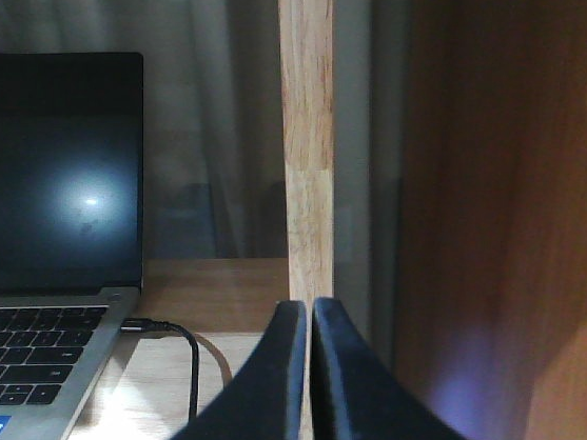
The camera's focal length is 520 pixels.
Input: Compute the depth of the brown side panel at column 517, row 236 in camera coordinates. Roughly is fine.
Output: Around 0.40 m
Input: quick check: point column 521, row 41 or point column 72, row 118 closer to cam?
Output: Point column 521, row 41
Input: Tell me how far into the scene point column 477, row 210 sits, measured from the camera. Roughly is fine.
Output: Around 0.48 m
Input: what is distance between the brown side panel at column 517, row 236 and point column 35, row 245
Roughly is fine.
Output: Around 0.42 m
Input: What's the distance from my viewpoint to point column 343, row 411? Roughly is fine.
Output: Around 0.08 m
